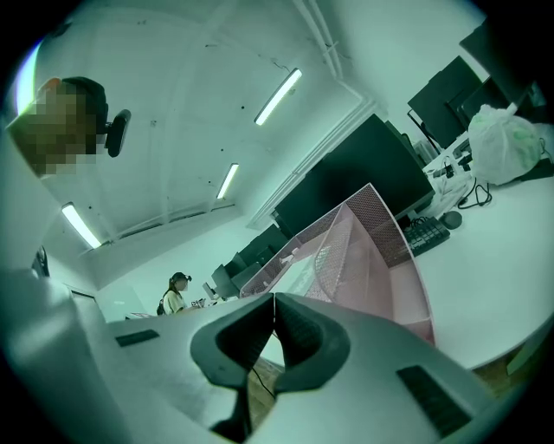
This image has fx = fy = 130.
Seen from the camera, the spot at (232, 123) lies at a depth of 217 cm.
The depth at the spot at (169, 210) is 285 cm.
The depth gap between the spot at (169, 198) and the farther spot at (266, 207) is 141 cm.
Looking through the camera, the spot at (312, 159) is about 295 cm away.
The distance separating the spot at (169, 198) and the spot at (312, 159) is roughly 359 cm.
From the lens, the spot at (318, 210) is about 48 cm away.
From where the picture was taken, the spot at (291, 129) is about 284 cm away.
